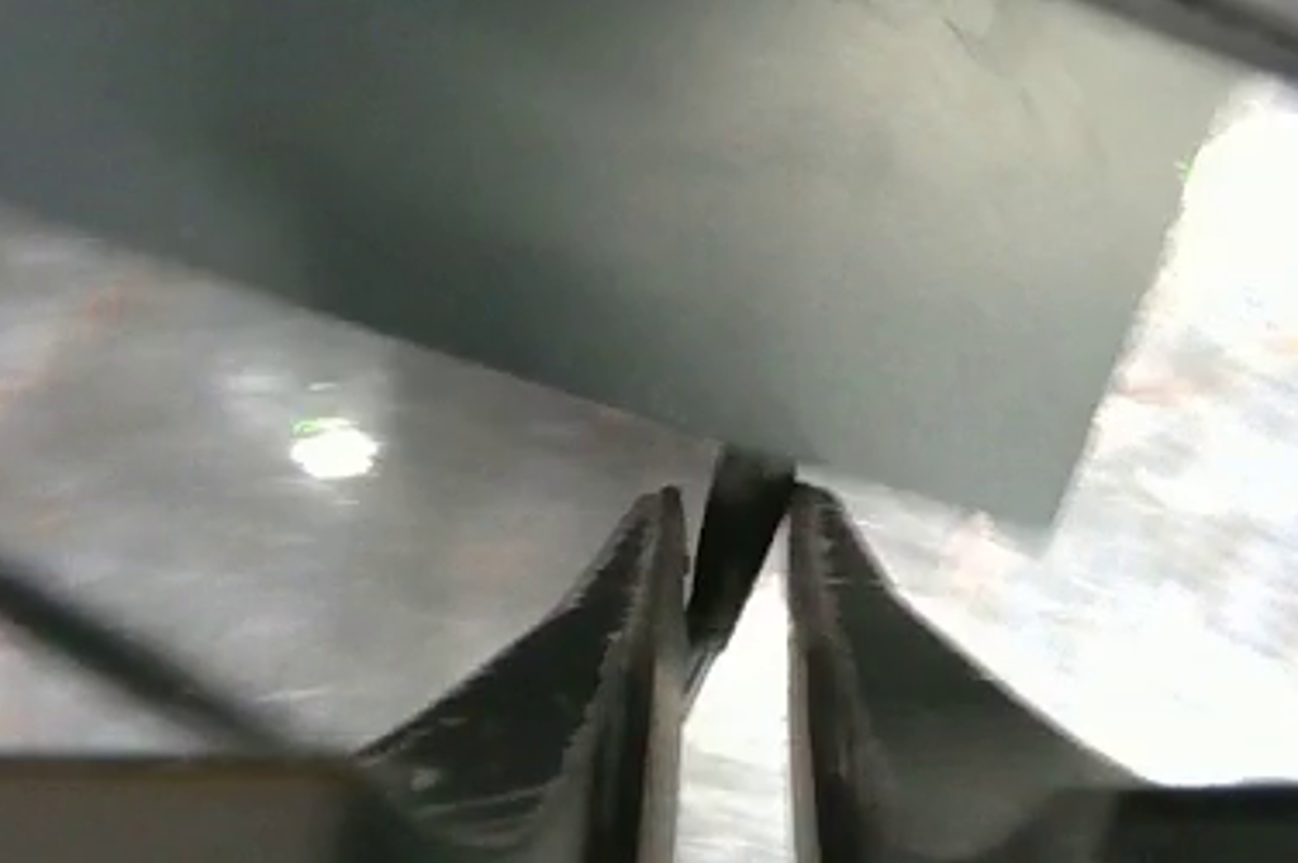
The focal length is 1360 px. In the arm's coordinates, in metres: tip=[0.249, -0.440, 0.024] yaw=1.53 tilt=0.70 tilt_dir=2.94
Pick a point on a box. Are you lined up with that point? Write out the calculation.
Box: at (664, 177)
Where the gripper would land if it went straight down: (728, 501)
Error right in the picture ~ -0.007 m
Error up in the picture ~ 0.038 m
Picture right, in the arm's axes = (cos(yaw), sin(yaw)) = (cos(1.53), sin(1.53)) = (0.041, 0.999)
Picture up, in the arm's axes = (-sin(yaw), cos(yaw)) = (-0.999, 0.041)
Move = error right * picture right + error up * picture up = -0.007 * (0.041, 0.999) + 0.038 * (-0.999, 0.041) = (-0.038, -0.005) m
Goal = tip + move = (0.249, -0.440) + (-0.038, -0.005) = (0.211, -0.445) m
Distance to move = sqrt((-0.038)**2 + (-0.005)**2) = 0.038 m
Lined up (within 0.02 m)? 0.038 >= 0.02, so no
